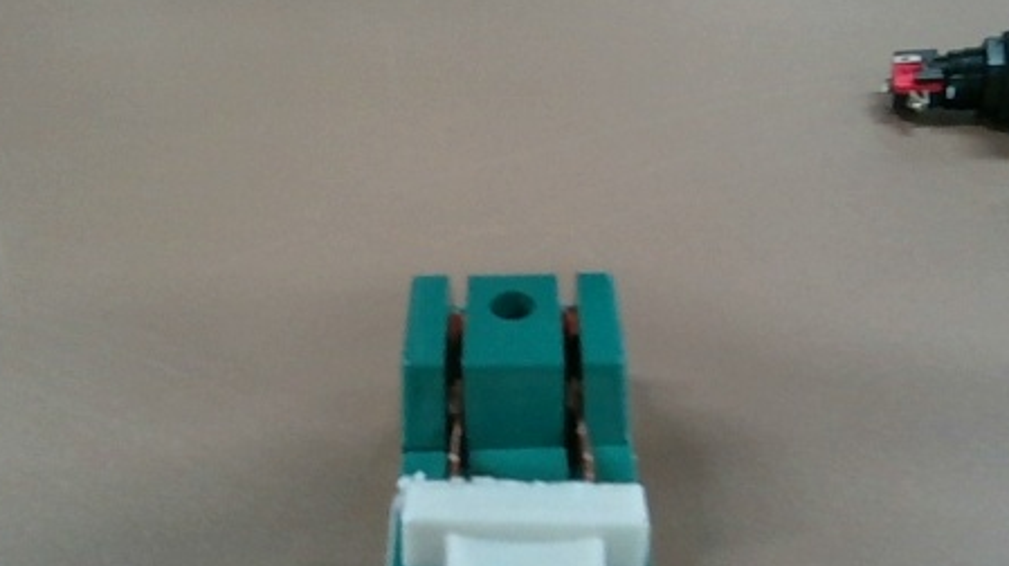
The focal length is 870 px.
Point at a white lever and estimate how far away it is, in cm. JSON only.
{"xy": [524, 555], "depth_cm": 12.9}
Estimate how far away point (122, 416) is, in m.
0.21
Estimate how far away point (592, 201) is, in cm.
28.3
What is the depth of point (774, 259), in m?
0.26
